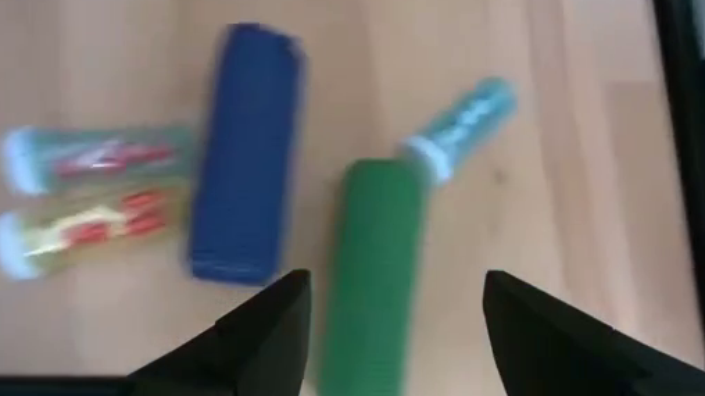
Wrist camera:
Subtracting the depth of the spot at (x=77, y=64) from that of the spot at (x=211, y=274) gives -31 millimeters.
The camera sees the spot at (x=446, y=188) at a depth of 240 millimeters.
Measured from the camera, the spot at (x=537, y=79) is 268 millimeters away.
